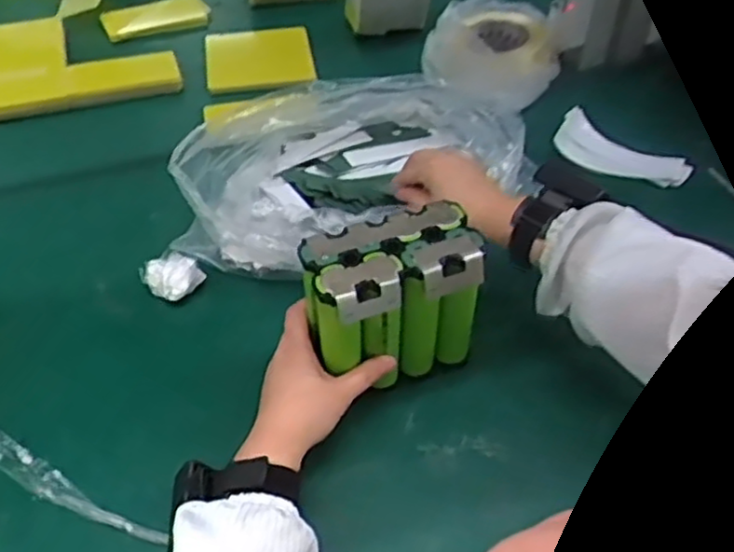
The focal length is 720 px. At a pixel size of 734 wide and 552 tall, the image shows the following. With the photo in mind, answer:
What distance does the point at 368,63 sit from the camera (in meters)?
1.09

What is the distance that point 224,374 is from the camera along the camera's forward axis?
65.2cm

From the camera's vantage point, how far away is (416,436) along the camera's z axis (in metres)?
0.60

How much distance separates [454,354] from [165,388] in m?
0.26

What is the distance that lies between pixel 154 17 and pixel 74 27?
116 millimetres

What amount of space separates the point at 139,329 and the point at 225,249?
0.381ft

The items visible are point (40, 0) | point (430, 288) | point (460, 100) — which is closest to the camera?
point (430, 288)

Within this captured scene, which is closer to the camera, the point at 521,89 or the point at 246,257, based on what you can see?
the point at 246,257

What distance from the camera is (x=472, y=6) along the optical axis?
1.01 m

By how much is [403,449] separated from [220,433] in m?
0.15

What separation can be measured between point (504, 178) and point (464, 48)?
0.901 feet

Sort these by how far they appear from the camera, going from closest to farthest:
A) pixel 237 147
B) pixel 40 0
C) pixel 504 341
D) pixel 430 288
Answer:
pixel 430 288
pixel 504 341
pixel 237 147
pixel 40 0

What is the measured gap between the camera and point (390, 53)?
111.1 centimetres

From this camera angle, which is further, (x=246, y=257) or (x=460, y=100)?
(x=460, y=100)

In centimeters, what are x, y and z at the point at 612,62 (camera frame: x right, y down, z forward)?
(35.6, -30.9, 104.5)

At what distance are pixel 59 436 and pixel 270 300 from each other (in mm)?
221

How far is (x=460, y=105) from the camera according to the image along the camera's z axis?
0.83 m

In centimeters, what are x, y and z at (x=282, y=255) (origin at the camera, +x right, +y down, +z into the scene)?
(-7.8, -1.9, 66.7)

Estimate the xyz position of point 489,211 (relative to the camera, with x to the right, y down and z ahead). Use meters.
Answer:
(0.115, -0.061, 0.674)

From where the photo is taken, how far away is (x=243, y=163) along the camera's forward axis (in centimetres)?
75.5

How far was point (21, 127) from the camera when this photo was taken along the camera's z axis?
3.014ft

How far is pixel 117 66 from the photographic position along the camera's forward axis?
38.30 inches
